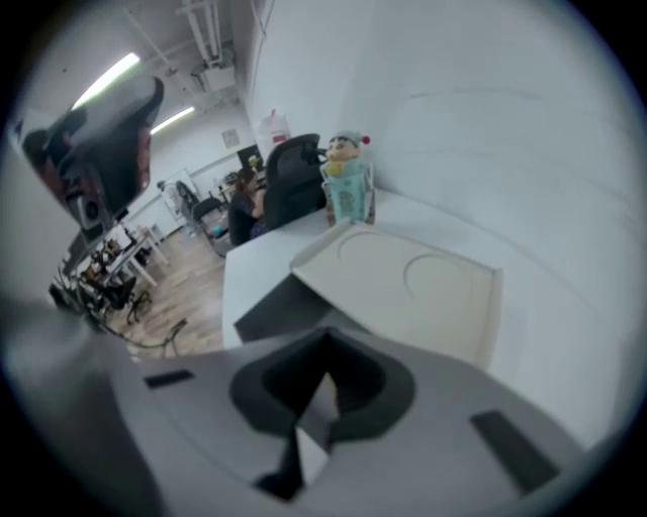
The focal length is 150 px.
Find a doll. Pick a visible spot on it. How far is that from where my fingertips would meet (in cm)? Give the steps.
Where the fingertips would meet: at (316, 325), depth ≈ 10.7 cm
Doll: at (347, 175), depth ≈ 25.8 cm
Ahead = object depth - fingertip depth = 25.8 - 10.7 = 15.1 cm
Right of the fingertips ≈ 4.7 cm
Down from the fingertips ≈ -19.8 cm
Distance = sqrt(ahead^2 + right^2 + down^2) = sqrt(15.1^2 + 4.7^2 + (-19.8)^2) = 25.3 cm
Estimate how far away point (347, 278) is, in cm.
17.7
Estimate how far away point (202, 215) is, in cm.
156.3
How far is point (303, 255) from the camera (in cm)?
21.3
